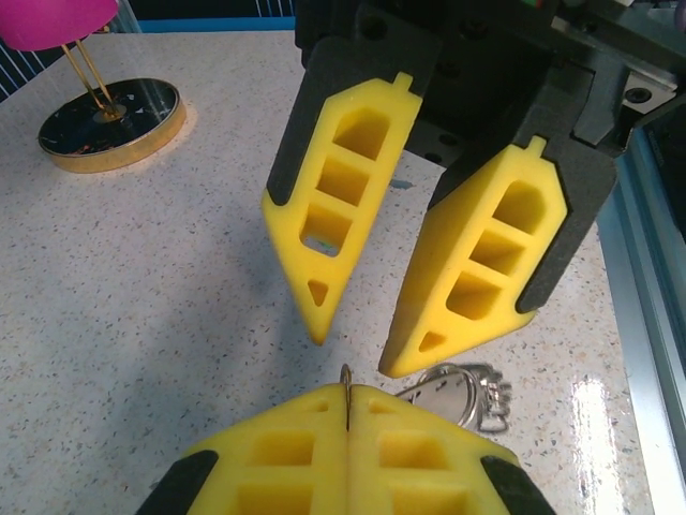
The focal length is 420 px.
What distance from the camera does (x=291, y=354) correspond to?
27.3 centimetres

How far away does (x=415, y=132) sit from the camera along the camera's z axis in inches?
5.42

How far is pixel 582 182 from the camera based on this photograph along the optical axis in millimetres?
93

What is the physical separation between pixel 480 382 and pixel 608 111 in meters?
0.189

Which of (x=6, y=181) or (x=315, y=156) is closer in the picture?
(x=315, y=156)

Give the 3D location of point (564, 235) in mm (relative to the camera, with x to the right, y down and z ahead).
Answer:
(51, -5, 95)

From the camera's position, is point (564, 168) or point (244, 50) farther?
point (244, 50)

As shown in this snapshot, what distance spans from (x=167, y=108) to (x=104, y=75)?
20.0 centimetres

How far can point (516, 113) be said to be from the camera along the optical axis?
0.328ft

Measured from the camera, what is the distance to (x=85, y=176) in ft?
1.390

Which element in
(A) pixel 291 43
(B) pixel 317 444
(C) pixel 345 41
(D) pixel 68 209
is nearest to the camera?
(B) pixel 317 444

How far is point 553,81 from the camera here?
0.298 feet

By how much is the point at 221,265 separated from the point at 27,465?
0.170 meters

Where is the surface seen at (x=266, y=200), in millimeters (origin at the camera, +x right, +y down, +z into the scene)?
(-17, -13, 95)

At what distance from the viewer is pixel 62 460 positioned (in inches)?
9.61

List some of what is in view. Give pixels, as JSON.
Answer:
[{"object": "thin metal ring", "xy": [346, 384]}]

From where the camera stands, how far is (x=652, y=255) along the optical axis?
30.0 centimetres

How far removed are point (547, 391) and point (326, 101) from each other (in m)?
0.222
